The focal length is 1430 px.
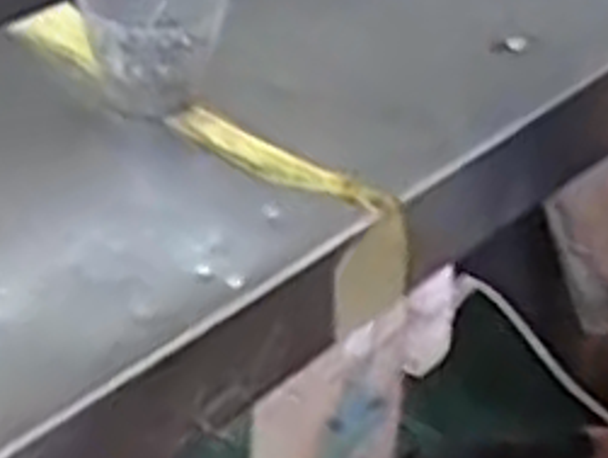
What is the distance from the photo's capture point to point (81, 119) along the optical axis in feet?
2.059

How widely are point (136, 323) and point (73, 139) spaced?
133 mm

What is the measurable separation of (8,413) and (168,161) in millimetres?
158

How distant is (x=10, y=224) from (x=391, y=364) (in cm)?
41.6

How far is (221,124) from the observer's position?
62.1cm

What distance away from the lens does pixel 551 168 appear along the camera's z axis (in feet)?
2.873

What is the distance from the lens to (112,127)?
624 millimetres

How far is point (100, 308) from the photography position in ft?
1.744

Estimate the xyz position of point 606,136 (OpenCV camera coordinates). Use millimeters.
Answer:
(180, -55, 849)

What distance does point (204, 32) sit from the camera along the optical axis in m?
0.630

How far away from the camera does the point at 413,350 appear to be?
36.85 inches

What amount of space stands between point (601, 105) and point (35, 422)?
1.506 ft

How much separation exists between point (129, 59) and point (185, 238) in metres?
0.099

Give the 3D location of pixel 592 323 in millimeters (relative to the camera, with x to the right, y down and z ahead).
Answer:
(300, 97, 1504)

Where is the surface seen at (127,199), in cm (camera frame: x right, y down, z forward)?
(-7.3, -1.2, 58.8)

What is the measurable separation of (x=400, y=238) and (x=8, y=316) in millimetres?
166

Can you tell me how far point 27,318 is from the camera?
526 millimetres

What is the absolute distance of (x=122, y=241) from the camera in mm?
565
